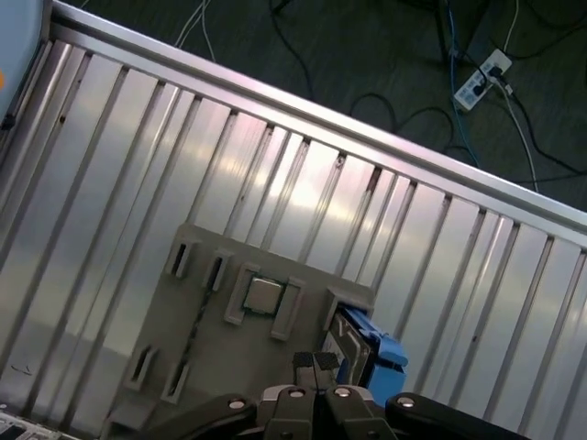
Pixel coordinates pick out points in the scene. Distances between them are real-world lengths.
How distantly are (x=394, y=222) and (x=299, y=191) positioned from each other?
0.105m

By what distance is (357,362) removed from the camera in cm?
22.9

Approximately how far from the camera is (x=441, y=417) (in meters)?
0.102

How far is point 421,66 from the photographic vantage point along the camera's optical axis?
4.060 feet

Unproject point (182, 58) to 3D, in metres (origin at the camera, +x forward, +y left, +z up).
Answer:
(0.372, 0.112, 0.171)

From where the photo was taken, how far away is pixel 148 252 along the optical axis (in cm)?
36.5

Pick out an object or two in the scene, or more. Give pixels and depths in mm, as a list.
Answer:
- floor [395, 100]: 1232 mm
- small square chip [263, 294]: 352 mm
- holder [197, 339]: 357 mm

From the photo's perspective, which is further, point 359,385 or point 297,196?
point 297,196

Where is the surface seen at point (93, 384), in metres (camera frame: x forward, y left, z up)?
(0.358, 0.197, -0.160)

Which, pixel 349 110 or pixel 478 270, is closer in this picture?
pixel 478 270

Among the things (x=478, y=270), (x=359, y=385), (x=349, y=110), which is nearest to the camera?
(x=359, y=385)

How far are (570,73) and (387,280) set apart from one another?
1.380m

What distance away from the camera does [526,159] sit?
1.255 metres

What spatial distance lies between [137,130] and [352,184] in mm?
228

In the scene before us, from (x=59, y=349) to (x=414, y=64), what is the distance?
4.209ft

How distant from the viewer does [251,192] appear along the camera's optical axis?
1.224 ft

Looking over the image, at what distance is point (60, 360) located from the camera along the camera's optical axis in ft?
1.174

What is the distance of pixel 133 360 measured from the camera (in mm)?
334
